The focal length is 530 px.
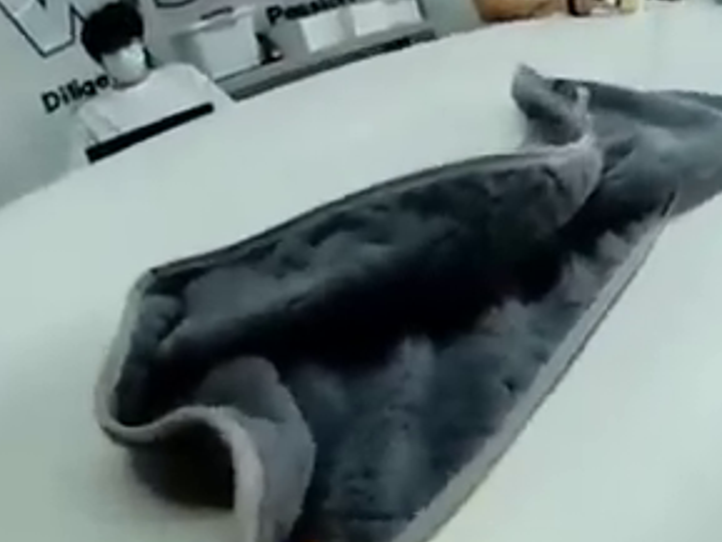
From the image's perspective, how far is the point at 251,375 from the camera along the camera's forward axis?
0.24 m

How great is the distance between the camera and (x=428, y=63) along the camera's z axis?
1040 millimetres

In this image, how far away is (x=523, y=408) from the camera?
0.708 feet

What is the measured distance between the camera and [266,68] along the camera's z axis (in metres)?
2.19

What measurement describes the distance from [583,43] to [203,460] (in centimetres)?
109.8

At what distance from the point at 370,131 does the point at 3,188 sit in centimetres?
227.3

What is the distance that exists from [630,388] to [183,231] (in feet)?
1.38

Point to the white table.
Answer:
(715, 465)

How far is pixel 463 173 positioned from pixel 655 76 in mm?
608

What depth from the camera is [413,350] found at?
0.828ft

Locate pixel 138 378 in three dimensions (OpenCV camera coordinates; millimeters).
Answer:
(-118, 57, 260)

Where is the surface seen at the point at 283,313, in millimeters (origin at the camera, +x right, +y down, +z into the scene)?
(-39, 21, 261)

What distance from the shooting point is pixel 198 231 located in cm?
48.7

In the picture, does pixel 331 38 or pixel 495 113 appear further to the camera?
pixel 331 38

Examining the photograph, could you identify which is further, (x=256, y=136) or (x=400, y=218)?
(x=256, y=136)

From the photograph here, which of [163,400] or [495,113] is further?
[495,113]

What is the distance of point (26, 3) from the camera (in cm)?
193.0

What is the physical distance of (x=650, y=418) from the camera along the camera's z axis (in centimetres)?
19.4
